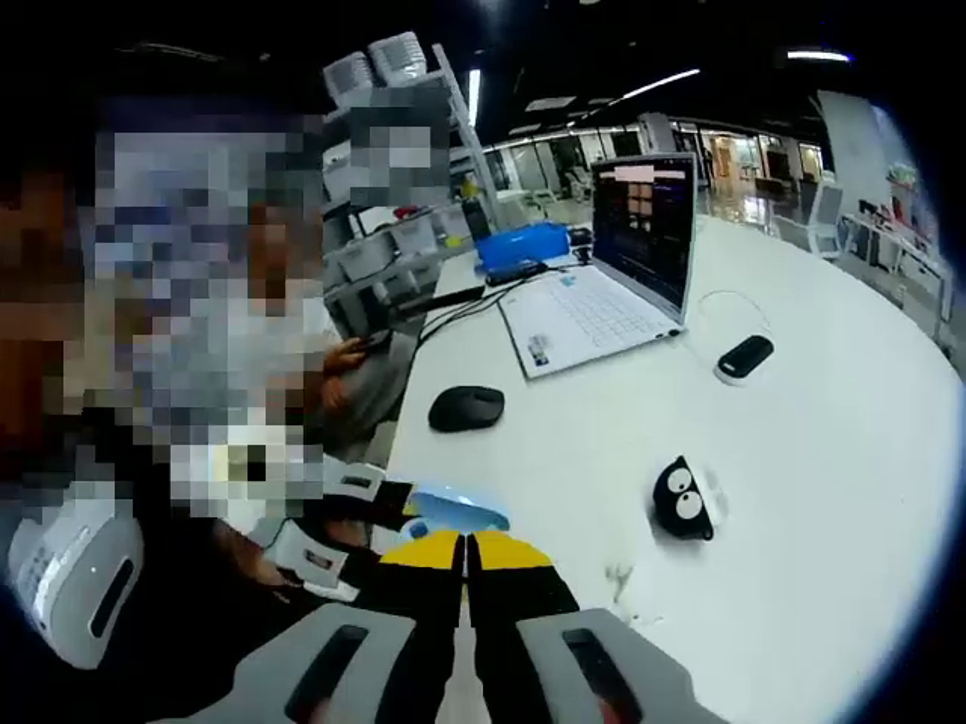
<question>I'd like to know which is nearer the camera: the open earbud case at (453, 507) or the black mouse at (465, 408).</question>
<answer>open earbud case</answer>
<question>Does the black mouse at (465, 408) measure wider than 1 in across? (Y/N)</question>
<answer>Y</answer>
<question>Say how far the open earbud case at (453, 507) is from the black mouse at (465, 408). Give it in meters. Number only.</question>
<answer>0.249</answer>
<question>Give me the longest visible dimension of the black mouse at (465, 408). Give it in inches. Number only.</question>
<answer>3.7</answer>
